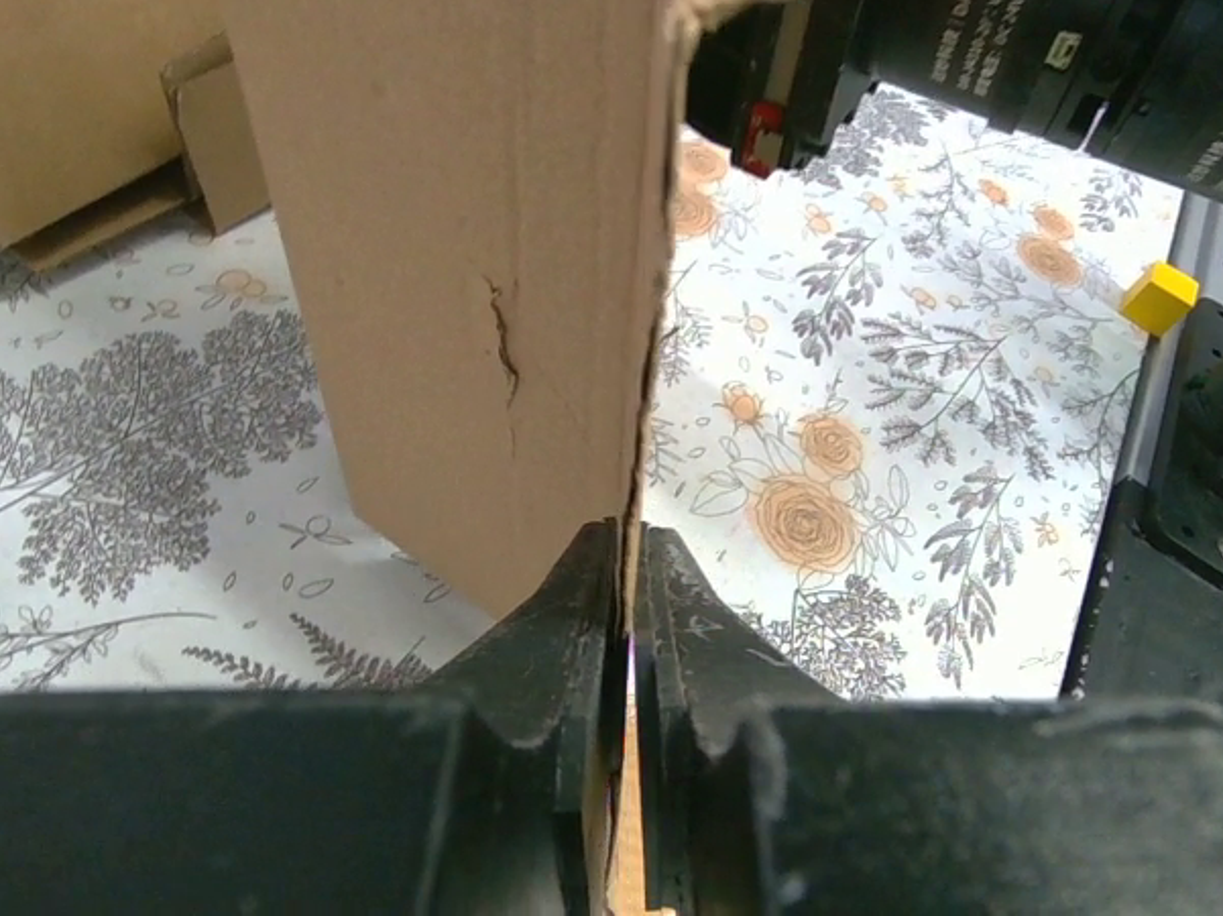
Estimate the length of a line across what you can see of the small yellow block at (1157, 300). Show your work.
Actual size ≈ 3.6 cm
Edge pixels: (1136, 325), (1182, 271)
Apparent size = √((1182 - 1136)² + (325 - 271)²) = 71 px
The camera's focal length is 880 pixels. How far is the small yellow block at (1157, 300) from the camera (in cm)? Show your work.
Distance from the camera = focal length · actual size / apparent size = 880 · 3.6 / 71 = 44.6 cm
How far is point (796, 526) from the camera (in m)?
0.321
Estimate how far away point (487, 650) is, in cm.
8.9
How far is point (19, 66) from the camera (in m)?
0.248
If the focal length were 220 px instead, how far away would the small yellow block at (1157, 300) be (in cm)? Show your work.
Distance from the camera = focal length · actual size / apparent size = 220 · 3.6 / 71 = 11.2 cm
